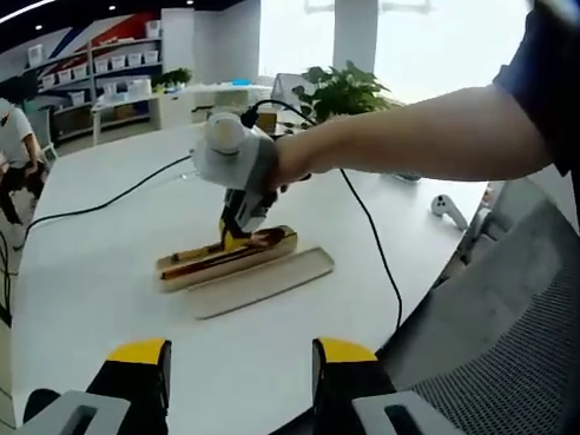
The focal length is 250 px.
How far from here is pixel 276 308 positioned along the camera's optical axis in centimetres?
33.2

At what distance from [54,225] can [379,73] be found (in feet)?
9.55

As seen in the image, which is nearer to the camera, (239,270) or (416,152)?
(416,152)

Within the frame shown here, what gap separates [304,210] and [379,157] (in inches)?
12.60

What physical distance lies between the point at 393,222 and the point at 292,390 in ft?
1.45

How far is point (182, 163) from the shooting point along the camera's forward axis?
0.70 m

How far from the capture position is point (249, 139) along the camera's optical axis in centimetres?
23.7

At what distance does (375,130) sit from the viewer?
22.8cm

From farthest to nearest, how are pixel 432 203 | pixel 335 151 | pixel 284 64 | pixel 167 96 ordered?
pixel 284 64 > pixel 167 96 > pixel 432 203 > pixel 335 151

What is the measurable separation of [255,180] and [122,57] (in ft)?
18.85

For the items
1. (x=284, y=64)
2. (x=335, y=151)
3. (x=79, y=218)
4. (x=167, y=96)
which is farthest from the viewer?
(x=284, y=64)

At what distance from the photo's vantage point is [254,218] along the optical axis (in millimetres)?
304

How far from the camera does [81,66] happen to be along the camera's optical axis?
9.988 ft

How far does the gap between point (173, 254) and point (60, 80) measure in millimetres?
5869

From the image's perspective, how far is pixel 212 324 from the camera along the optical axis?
0.29 m

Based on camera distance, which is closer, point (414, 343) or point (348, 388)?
point (348, 388)

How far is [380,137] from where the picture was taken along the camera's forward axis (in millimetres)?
227

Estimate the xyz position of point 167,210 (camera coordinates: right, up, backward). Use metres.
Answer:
(-0.261, 0.017, -0.490)

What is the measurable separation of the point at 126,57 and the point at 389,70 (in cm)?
495.4

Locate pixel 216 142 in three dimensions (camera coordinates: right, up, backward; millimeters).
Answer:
(-68, 72, -221)

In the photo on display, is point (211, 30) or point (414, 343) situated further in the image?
point (211, 30)

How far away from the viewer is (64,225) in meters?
0.39

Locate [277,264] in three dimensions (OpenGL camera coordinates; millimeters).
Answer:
(-20, -77, -402)
